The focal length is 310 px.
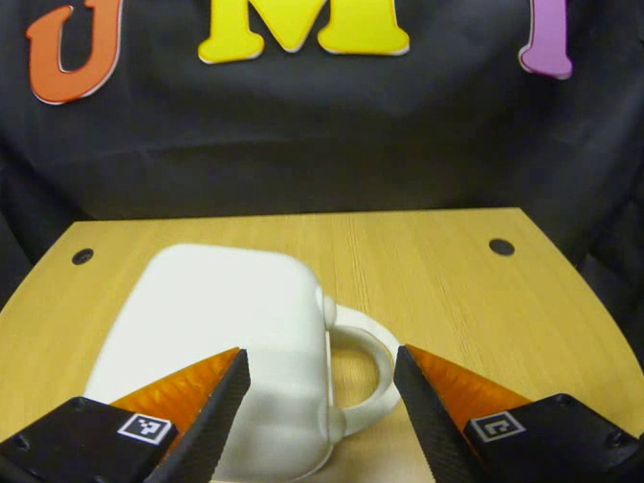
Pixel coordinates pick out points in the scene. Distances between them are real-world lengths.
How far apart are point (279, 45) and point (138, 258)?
1.653 ft

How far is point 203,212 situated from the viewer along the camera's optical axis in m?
0.561

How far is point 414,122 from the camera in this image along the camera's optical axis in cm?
44.0

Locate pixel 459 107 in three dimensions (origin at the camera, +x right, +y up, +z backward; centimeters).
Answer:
(22.6, 24.7, -41.5)

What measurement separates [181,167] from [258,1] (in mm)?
350

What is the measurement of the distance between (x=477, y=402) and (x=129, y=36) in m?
0.634

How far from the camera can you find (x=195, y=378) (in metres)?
0.109

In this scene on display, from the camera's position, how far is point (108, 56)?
33.1 cm

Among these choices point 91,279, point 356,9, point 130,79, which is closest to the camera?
point 356,9

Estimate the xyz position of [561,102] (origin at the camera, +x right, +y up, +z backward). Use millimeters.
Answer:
(446, 285, -374)

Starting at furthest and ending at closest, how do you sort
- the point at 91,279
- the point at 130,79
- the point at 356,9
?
the point at 91,279 > the point at 130,79 > the point at 356,9

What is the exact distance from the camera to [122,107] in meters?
0.402

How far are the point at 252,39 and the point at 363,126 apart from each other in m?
0.237

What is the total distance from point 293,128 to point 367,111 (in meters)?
0.122

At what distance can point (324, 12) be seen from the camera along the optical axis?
0.319 meters

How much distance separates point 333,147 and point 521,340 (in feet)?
1.490

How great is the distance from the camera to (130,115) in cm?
41.3

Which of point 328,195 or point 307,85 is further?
point 328,195

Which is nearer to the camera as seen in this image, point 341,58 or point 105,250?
point 341,58

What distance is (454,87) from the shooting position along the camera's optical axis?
392mm

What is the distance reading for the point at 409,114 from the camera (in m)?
0.430

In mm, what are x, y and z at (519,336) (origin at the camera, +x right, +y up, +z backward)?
(291, -166, -364)

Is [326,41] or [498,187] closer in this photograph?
[326,41]
